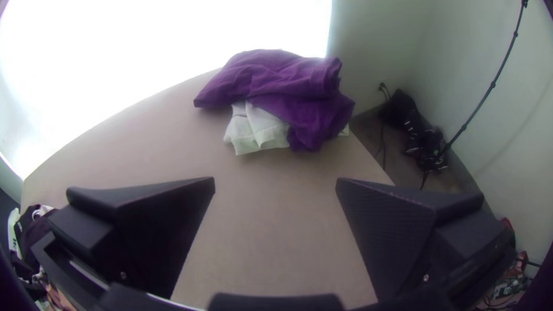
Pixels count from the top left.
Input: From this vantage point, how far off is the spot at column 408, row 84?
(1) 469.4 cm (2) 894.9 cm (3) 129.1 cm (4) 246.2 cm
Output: 3
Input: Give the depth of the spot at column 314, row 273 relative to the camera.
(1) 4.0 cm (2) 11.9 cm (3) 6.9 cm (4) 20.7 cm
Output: 4
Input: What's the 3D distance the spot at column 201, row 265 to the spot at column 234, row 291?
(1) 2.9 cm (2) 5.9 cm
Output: 2
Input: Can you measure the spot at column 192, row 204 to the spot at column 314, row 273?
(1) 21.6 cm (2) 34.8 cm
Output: 1
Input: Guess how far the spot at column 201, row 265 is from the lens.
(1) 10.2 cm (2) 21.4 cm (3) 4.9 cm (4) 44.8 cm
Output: 2
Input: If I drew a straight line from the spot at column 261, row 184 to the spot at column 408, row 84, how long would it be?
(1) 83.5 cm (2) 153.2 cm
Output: 2
